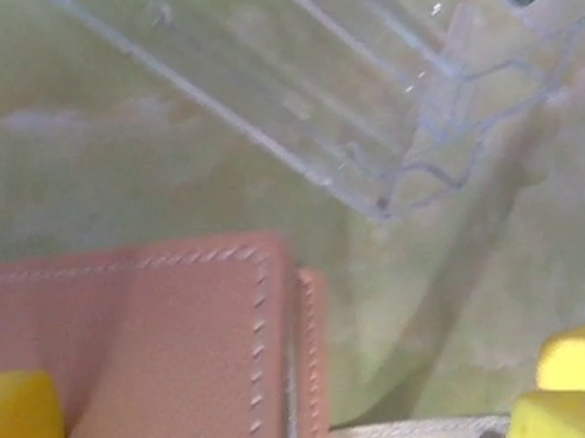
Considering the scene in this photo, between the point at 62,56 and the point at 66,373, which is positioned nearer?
the point at 66,373

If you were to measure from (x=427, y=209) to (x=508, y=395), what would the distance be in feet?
0.212

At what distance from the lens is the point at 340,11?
0.638 ft

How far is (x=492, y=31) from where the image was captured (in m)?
0.227

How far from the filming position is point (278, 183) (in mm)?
178

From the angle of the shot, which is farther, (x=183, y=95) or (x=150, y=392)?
(x=183, y=95)

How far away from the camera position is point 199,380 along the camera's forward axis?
0.106 m

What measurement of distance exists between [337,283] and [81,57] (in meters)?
0.084

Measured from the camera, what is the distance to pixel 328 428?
0.172 m

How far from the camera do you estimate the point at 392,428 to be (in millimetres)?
177

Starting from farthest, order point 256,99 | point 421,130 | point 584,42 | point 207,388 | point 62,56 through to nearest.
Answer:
point 584,42 > point 421,130 > point 256,99 > point 62,56 > point 207,388

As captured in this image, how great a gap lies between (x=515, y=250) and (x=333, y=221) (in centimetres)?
7.2

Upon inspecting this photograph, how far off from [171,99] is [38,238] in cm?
4.3

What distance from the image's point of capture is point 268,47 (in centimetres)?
18.1

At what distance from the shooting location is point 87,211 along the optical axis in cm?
15.4

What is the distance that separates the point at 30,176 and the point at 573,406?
0.123m

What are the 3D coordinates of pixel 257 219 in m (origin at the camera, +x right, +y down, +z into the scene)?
(-0.008, 0.000, 0.174)

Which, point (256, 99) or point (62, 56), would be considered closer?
point (62, 56)

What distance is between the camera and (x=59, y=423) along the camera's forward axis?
0.107 meters

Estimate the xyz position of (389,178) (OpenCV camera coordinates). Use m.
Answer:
(0.028, -0.012, 0.197)

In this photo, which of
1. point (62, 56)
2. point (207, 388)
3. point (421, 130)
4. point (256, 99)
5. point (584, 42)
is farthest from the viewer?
point (584, 42)

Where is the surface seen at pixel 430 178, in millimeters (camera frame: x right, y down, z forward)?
(42, -12, 205)

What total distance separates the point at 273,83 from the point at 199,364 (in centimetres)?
9.4
